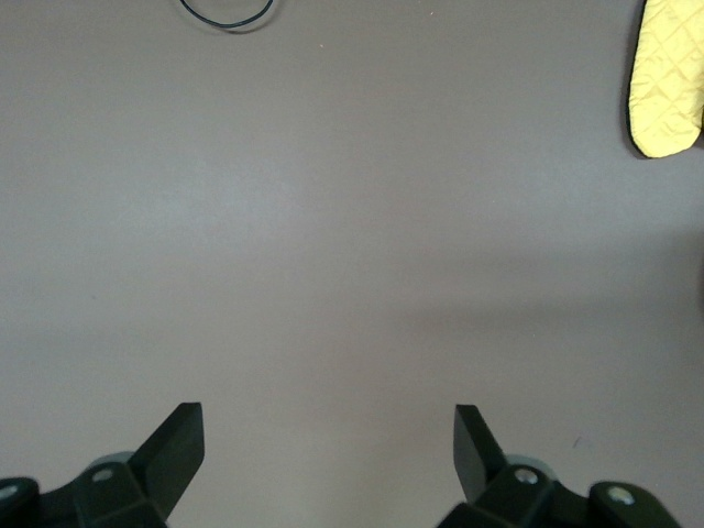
Question: From the camera, how far is pixel x=266, y=72?
1) 58.7 centimetres 2) 118.7 centimetres
Answer: 1

Question: From the camera, how far is pixel x=585, y=98?
1) 58.4 centimetres 2) 30.7 centimetres
Answer: 1

Question: From the camera, how far is pixel x=195, y=106?
1) 28.0 centimetres 2) 59.4 centimetres
Answer: 2

Question: From the camera, how far is pixel x=593, y=273?
1) 130.9 centimetres 2) 281.4 centimetres 3) 60.9 centimetres 4) 605.0 centimetres
Answer: 3

Question: From the camera, how far is pixel x=513, y=318?
1) 18.0 centimetres 2) 40.9 centimetres 3) 27.1 centimetres 4) 61.7 centimetres
Answer: 4

Question: From the camera, how far is pixel x=670, y=354?
1) 254.7 centimetres 2) 125.6 centimetres 3) 61.9 centimetres 4) 30.5 centimetres
Answer: 3

Question: What's the camera's distance to pixel x=538, y=47?
1) 99.4 centimetres 2) 57.8 centimetres 3) 170.9 centimetres 4) 33.6 centimetres
Answer: 2

